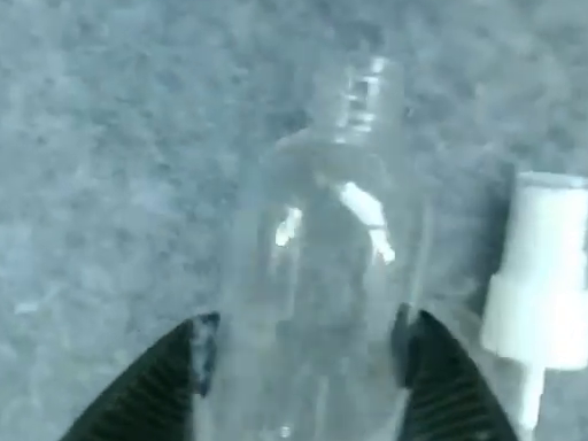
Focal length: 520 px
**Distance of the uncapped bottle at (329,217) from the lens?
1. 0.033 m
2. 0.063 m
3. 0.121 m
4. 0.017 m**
3

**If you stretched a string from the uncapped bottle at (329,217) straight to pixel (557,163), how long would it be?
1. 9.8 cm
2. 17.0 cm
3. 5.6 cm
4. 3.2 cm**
3

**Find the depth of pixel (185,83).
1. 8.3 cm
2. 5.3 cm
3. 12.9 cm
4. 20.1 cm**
3

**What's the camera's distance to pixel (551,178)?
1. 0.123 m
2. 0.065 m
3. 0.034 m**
1

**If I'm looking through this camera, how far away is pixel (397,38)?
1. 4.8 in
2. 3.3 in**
1

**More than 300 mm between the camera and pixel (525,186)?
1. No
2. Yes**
1

